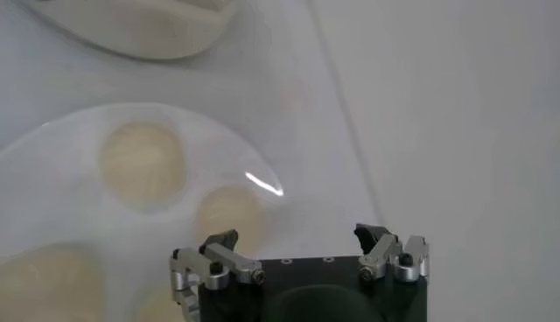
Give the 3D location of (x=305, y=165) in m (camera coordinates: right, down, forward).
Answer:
(0.034, 0.002, 0.440)

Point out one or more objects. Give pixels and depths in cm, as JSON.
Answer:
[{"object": "plate", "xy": [61, 201], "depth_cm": 24.9}]

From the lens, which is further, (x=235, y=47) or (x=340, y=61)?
(x=340, y=61)

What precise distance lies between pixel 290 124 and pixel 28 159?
1.034 ft

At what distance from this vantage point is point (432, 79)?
1.521 feet

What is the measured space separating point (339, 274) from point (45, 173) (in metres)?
0.257

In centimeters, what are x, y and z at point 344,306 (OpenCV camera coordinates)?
(2.6, 6.1, 12.4)

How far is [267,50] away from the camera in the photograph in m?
0.475

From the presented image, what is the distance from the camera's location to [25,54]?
279mm

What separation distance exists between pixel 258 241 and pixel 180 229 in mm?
93

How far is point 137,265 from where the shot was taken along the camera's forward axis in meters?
0.270

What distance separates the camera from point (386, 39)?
511mm

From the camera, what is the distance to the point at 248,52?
0.448 metres

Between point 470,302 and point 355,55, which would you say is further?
point 355,55

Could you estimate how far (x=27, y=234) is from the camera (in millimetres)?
230

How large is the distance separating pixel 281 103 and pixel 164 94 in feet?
0.589

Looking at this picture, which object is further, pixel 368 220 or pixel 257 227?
pixel 368 220

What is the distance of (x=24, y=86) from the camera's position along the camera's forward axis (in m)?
0.270
